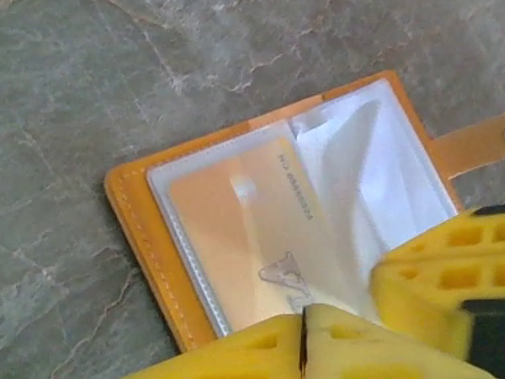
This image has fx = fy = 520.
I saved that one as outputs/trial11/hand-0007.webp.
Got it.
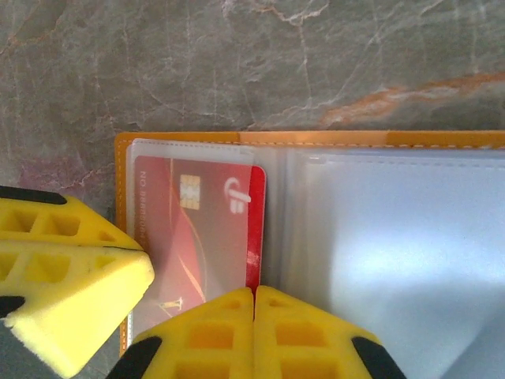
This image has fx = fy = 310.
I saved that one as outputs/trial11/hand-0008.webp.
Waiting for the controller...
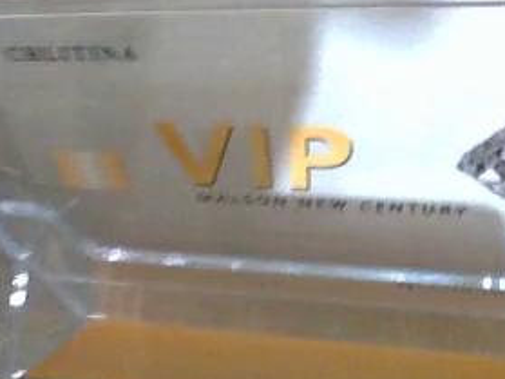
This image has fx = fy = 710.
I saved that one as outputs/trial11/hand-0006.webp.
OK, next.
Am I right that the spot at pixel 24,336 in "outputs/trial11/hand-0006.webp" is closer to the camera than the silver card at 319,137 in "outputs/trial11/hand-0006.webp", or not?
no

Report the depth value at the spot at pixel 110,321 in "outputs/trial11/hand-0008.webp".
9.8 centimeters

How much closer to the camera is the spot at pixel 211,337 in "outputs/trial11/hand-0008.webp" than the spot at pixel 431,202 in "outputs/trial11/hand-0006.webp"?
2.9 centimeters

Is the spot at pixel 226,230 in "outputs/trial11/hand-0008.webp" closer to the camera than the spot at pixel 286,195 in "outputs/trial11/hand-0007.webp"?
yes

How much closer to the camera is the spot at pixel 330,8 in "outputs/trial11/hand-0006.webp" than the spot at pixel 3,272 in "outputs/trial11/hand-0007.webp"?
4.7 centimeters

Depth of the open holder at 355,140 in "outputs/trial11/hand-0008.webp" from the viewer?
8.0 centimeters

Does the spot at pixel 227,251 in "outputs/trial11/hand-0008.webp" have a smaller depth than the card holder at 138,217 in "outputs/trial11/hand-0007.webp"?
yes

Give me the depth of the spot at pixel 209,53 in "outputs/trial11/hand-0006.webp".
8.8 centimeters

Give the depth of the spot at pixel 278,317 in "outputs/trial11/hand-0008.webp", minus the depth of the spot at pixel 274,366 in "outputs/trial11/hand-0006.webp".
-5.1 centimeters

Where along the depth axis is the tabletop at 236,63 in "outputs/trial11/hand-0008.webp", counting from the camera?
9.7 centimeters

